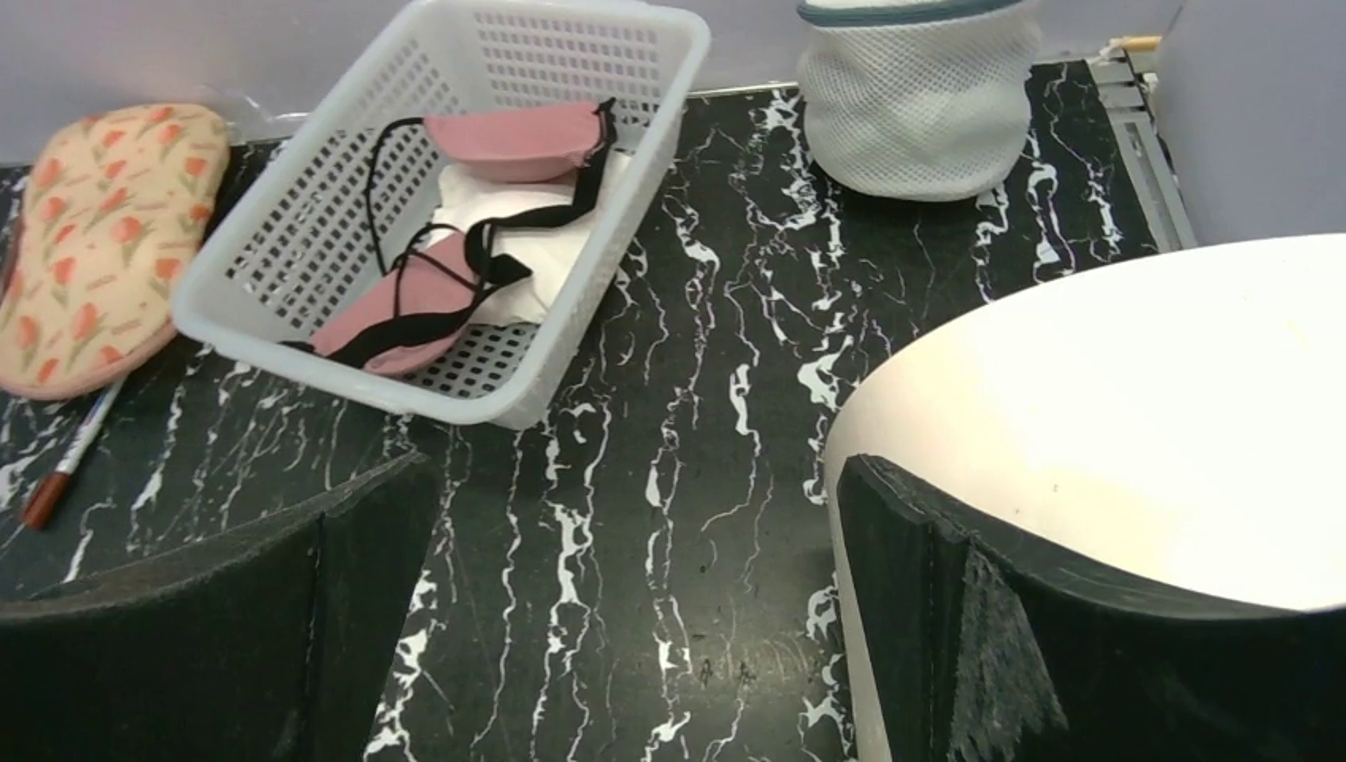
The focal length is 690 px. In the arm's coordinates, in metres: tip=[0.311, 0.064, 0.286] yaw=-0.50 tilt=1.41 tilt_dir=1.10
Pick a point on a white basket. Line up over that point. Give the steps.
White basket: pixel (429, 399)
Going straight down, the gripper lands at: (734, 661)
Offset right in the picture ≈ -0.146 m
Offset up in the picture ≈ 0.121 m
Picture right, in the arm's axes = (cos(yaw), sin(yaw)) = (cos(-0.50), sin(-0.50)) = (0.878, -0.479)
Picture up, in the arm's axes = (-sin(yaw), cos(yaw)) = (0.479, 0.878)
Move = offset right × picture right + offset up × picture up = -0.146 × (0.878, -0.479) + 0.121 × (0.479, 0.878) = (-0.070, 0.176) m
New position = tip + move = (0.311, 0.064) + (-0.070, 0.176) = (0.241, 0.240) m
Length of the move = √((-0.070)² + 0.176²) = 0.189 m
Lined up before the move (within 0.02 m)? 0.189 ≥ 0.02, so no
